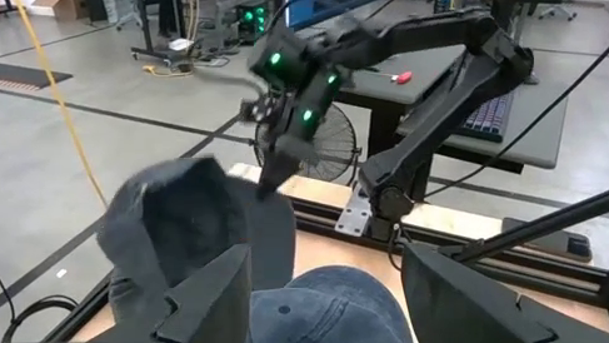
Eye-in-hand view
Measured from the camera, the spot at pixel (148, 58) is 4.65 m away.
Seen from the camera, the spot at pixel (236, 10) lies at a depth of 5.24 m.
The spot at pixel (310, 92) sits 0.55 m from the camera.
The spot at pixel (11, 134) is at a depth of 2.91 m.
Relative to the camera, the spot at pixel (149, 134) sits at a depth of 3.03 m.
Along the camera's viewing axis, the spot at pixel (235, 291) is 0.08 m out.
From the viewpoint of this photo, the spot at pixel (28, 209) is 2.17 m away.
